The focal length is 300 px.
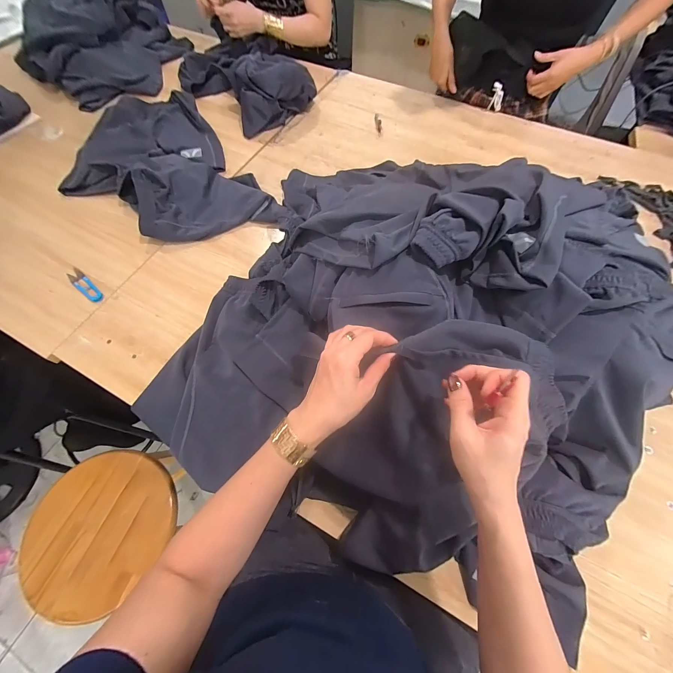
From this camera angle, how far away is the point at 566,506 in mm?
371

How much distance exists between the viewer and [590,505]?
0.370m

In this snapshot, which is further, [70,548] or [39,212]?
[39,212]

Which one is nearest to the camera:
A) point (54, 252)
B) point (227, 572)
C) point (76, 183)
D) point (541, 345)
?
point (227, 572)

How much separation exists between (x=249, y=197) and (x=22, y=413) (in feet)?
2.309

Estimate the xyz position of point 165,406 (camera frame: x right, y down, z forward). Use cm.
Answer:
(-28.6, 11.6, 49.7)

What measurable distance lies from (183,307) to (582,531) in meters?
0.730

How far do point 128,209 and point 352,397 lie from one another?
77.0 cm

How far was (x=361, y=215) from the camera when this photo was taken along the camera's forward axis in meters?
0.475

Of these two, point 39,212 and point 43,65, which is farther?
point 43,65

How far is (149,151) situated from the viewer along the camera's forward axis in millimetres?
775

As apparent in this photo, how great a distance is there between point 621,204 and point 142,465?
103.6 centimetres

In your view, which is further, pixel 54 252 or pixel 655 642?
pixel 54 252

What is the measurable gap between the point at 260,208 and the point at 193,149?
29.3 centimetres

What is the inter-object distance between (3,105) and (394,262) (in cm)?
121.0

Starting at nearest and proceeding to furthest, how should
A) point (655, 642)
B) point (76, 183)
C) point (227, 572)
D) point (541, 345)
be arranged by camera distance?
point (227, 572)
point (541, 345)
point (655, 642)
point (76, 183)

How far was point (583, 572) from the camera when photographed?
40.9 cm

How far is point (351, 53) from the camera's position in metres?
1.643

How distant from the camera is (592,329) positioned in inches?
14.69

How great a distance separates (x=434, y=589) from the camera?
0.403 meters

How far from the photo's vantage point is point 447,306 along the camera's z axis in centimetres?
40.1

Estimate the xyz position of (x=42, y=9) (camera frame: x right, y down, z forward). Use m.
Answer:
(-0.844, -0.937, 0.854)

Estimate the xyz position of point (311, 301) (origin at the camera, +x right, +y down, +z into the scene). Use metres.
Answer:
(-0.040, -0.057, 0.481)
